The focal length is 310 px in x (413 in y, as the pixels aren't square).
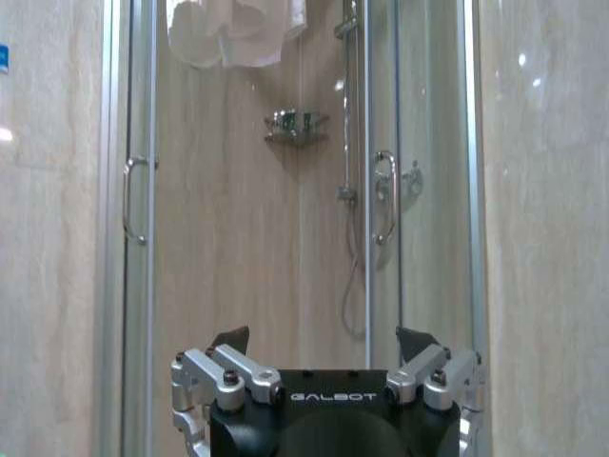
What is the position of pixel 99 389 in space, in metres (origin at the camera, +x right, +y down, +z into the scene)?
(-0.686, 0.384, 1.000)

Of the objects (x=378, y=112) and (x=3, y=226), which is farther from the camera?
(x=378, y=112)

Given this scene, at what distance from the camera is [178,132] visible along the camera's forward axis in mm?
1232

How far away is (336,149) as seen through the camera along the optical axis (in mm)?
1412

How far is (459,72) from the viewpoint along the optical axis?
932 millimetres

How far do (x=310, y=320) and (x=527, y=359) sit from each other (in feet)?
2.867

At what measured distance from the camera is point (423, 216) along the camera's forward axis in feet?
3.514

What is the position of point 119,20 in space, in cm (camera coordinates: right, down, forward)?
(-67.1, -56.1, 108.5)

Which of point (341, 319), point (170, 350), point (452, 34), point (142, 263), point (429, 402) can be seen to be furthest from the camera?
point (341, 319)

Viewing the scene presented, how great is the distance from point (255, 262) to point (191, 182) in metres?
0.384

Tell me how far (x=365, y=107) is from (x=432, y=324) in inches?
27.17

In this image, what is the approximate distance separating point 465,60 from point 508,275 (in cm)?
47.8

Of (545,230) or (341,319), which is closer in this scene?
(545,230)

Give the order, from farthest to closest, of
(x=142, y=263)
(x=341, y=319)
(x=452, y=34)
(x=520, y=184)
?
(x=341, y=319) > (x=452, y=34) > (x=520, y=184) > (x=142, y=263)

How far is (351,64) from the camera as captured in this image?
132.7cm

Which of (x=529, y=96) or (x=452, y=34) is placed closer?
(x=529, y=96)

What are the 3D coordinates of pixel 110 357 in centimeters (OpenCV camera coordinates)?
(-65.4, 30.7, 100.9)

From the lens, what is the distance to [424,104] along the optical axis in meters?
1.069

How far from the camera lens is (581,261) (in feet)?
2.432

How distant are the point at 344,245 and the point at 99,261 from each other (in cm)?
91.2

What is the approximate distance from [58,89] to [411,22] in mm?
1216

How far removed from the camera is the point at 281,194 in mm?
1531

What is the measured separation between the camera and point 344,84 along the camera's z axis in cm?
137.7
